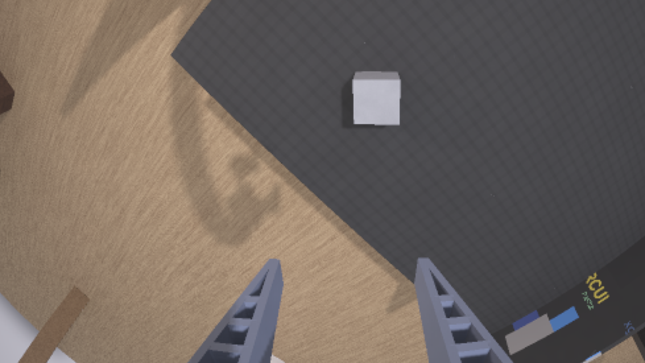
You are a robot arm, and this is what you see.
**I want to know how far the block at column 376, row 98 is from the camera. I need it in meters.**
Around 0.373m.

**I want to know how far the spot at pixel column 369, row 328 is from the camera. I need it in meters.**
Around 1.589m.

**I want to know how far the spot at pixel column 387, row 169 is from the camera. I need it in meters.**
Around 0.472m.

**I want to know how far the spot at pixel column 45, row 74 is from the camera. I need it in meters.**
Around 1.166m.

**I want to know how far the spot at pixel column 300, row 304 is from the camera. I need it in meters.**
Around 1.565m.

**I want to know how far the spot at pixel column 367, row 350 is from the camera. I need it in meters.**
Around 1.694m.

